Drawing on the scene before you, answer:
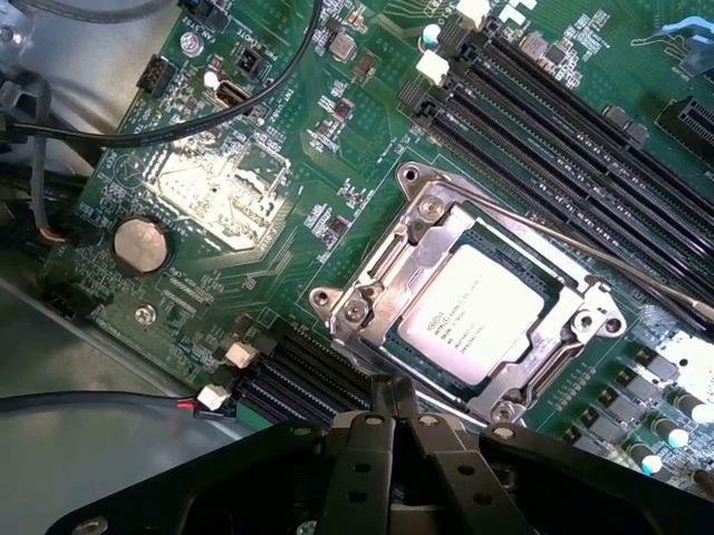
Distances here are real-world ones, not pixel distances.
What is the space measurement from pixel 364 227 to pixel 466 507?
4.17 inches

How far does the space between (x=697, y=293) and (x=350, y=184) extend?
131 millimetres

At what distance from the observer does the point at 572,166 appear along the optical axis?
15.1cm

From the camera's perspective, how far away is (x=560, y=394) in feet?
0.56

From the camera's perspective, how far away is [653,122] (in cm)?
14.8

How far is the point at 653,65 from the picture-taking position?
0.474ft

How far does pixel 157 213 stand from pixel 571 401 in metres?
0.17

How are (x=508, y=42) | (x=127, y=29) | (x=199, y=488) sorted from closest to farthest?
(x=199, y=488) → (x=508, y=42) → (x=127, y=29)

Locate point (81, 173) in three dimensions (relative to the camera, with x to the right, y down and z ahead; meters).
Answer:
(-0.112, -0.041, 0.177)

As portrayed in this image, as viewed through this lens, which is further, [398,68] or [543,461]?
[398,68]

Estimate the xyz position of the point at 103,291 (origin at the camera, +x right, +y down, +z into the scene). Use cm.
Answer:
(-9.9, 0.7, 17.1)

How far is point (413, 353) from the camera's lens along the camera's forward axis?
0.17 m

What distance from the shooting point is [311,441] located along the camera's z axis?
97 millimetres

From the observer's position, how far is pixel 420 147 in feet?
0.50

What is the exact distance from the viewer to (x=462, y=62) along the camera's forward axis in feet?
0.45

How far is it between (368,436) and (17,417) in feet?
0.51

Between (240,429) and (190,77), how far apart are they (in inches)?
5.26

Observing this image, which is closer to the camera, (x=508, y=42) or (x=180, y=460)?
(x=508, y=42)

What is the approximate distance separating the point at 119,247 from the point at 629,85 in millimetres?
188

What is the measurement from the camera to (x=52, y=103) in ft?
0.56

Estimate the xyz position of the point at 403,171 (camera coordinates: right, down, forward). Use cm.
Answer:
(1.7, -3.6, 15.6)

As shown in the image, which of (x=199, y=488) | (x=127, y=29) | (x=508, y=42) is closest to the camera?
(x=199, y=488)
